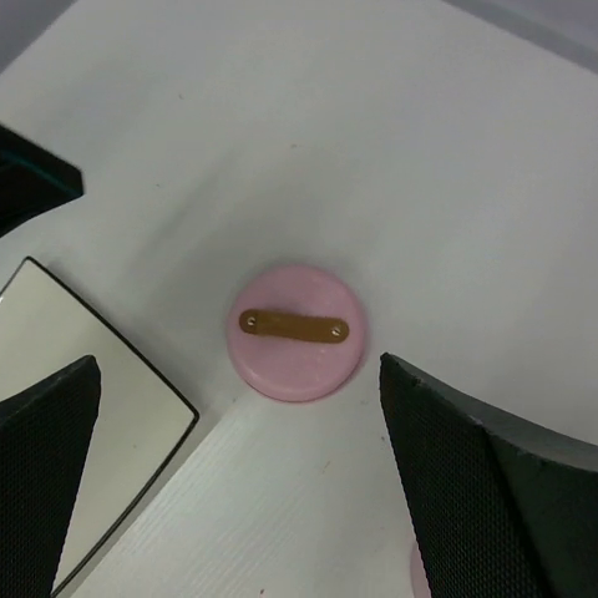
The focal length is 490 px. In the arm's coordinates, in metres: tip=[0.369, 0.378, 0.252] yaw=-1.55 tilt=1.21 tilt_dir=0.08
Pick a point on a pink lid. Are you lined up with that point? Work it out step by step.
Pink lid: at (295, 332)
Where the gripper would land if lowered straight down: (290, 431)
Gap right in the image ≈ 0.008 m
Gap up in the image ≈ 0.068 m
Image right, in the arm's axes = (cos(yaw), sin(yaw)) = (cos(-1.55), sin(-1.55)) = (0.021, -1.000)
Image up, in the arm's axes = (-sin(yaw), cos(yaw)) = (1.000, 0.021)
Move = gap right × image right + gap up × image up = 0.008 × (0.021, -1.000) + 0.068 × (1.000, 0.021) = (0.068, -0.007) m
Goal = tip + move = (0.369, 0.378) + (0.068, -0.007) = (0.437, 0.371) m
Distance to move = √(0.068² + (-0.007)²) = 0.068 m
Lined up (within 0.02 m)? 0.068 ≥ 0.02, so no
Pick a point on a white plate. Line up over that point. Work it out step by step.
White plate: at (3, 355)
Where the gripper would land if lowered straight down: (290, 431)
Gap right in the image ≈ -0.242 m
Gap up in the image ≈ 0.066 m
Image right, in the arm's axes = (cos(yaw), sin(yaw)) = (cos(-1.55), sin(-1.55)) = (0.021, -1.000)
Image up, in the arm's axes = (-sin(yaw), cos(yaw)) = (1.000, 0.021)
Move = gap right × image right + gap up × image up = -0.242 × (0.021, -1.000) + 0.066 × (1.000, 0.021) = (0.061, 0.243) m
Goal = tip + move = (0.369, 0.378) + (0.061, 0.243) = (0.430, 0.621) m
Distance to move = √(0.061² + 0.243²) = 0.251 m
Already lined up (within 0.02 m)? 0.251 ≥ 0.02, so no
